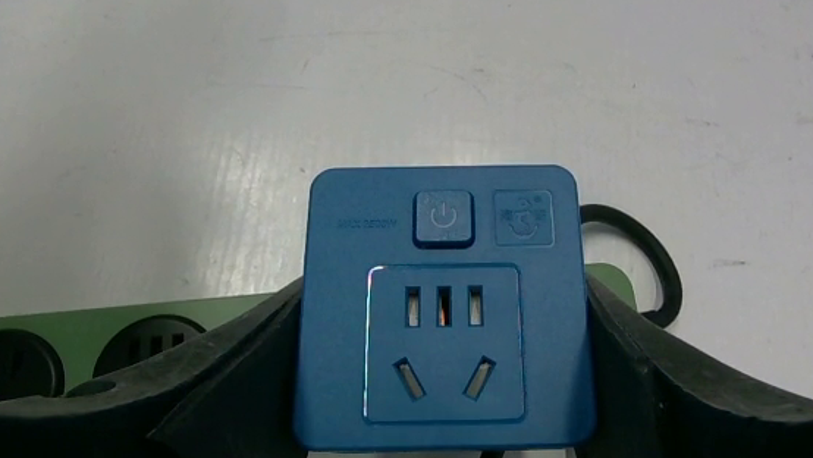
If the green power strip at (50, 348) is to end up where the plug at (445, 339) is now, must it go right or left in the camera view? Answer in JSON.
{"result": "right"}
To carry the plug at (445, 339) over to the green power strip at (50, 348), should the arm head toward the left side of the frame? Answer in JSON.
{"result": "yes"}
